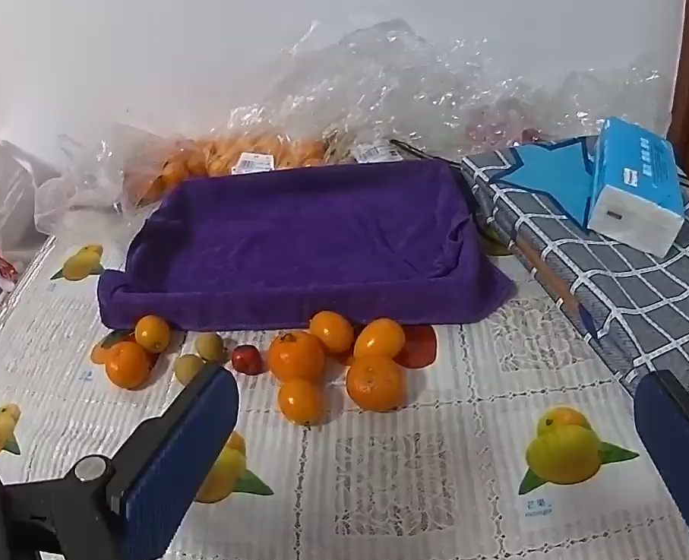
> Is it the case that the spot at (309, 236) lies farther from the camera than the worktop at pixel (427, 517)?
Yes.
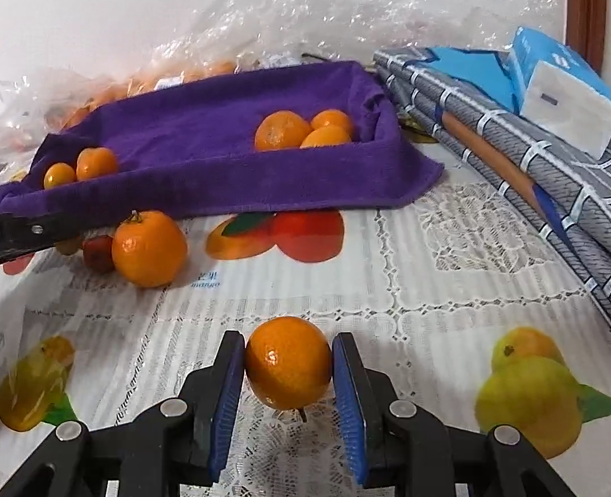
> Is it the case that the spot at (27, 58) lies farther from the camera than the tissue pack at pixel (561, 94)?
Yes.
